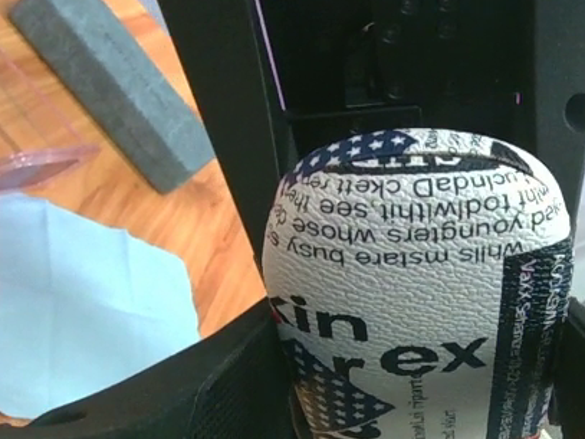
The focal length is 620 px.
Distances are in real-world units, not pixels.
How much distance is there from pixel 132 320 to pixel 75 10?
0.740ft

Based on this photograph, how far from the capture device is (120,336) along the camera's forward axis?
1.265ft

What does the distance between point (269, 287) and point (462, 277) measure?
3.7 centimetres

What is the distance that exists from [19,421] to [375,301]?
25.7 cm

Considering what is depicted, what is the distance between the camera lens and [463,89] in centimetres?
17.2

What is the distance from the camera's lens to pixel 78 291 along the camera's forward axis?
380 millimetres

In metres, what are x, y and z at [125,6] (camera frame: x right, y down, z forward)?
(-0.150, -0.198, 0.622)

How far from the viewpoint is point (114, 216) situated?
0.44 m

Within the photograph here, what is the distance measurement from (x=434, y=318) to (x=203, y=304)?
36.9 centimetres

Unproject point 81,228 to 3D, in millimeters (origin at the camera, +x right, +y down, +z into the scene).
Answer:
(-124, 5, 411)

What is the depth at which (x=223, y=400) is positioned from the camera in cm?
9.6

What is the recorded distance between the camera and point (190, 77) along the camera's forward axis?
0.16 metres

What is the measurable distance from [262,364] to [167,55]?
562mm

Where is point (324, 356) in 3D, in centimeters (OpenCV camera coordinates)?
(0.6, 2.5, 11.7)

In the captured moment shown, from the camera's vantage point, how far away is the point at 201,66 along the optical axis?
0.16 metres

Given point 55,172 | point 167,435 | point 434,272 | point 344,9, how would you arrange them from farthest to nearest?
point 55,172, point 344,9, point 434,272, point 167,435

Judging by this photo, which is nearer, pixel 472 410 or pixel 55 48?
pixel 472 410

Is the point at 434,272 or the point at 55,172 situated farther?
the point at 55,172

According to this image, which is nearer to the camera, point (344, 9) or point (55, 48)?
point (344, 9)

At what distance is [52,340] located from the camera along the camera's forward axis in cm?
34.8

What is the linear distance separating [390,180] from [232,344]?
3.9cm

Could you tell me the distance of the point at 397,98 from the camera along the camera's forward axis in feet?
0.58

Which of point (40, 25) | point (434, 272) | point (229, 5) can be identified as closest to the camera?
point (434, 272)
